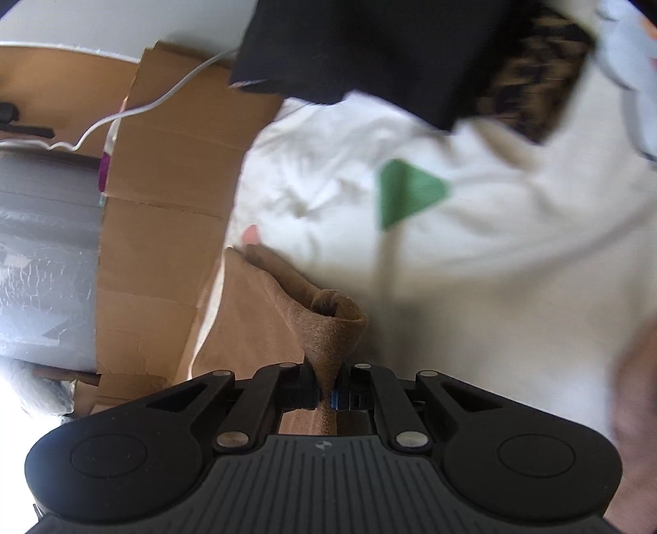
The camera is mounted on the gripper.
Question: Camera distance of pixel <118, 292> in centimeters? Write numbers in words.
Answer: forty-eight centimetres

Question: Checking: how far is pixel <203, 100> from my camera right now in centimeters? Write numbers in words.
Answer: thirty-two centimetres

Question: Depth of pixel <85, 399> from the viewer in centimeters? Write numbers in words.
Answer: fifty-nine centimetres

Question: does pixel <288, 103> sit further than 20 centimetres away from the lens
True or false?
Answer: true

